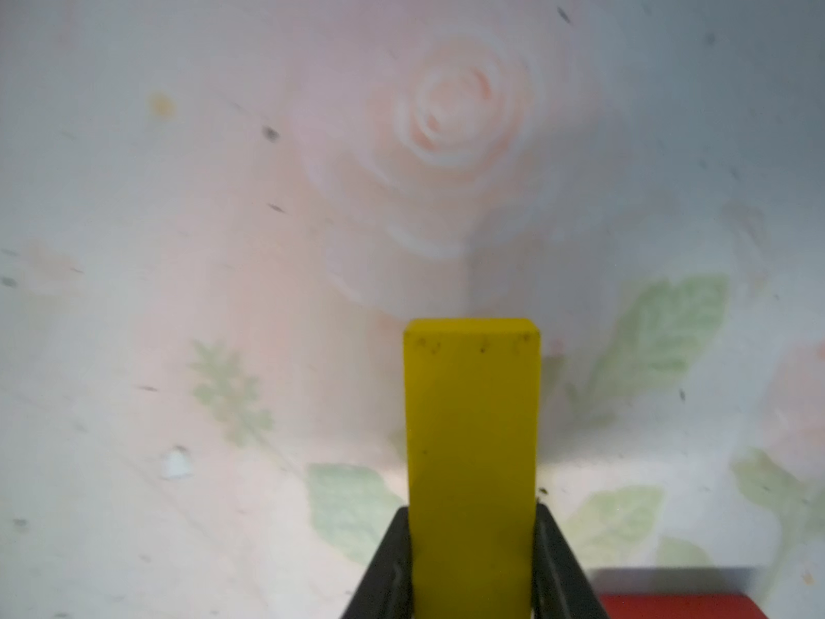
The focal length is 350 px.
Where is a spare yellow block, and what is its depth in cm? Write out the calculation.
Location: (471, 428)
Endpoints: (408, 468), (535, 468)
Size in pixels = 535 - 408 = 127 px
Actual size ≈ 2.9 cm
Distance from the camera = focal length × actual size / size in pixels = 350 × 2.9 / 127 = 8.0 cm
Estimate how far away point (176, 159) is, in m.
0.107
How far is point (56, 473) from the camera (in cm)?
12.0
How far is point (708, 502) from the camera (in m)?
0.122
